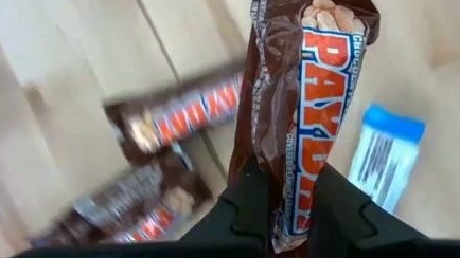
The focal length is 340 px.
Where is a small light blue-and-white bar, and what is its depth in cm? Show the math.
Location: (385, 157)
Endpoints: (356, 148), (411, 169)
Apparent size = sqrt((411 - 356)**2 + (169 - 148)**2) = 59 px
Physical size ~ 3.0 cm
Depth = focal length * physical size / apparent size = 340 * 3.0 / 59 = 17.3 cm
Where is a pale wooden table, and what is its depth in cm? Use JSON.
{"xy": [7, 44], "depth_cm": 20.4}
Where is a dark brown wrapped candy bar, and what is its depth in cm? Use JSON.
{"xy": [310, 99], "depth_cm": 8.2}
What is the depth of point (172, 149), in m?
0.18
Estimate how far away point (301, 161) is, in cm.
8.3
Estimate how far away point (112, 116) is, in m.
0.18
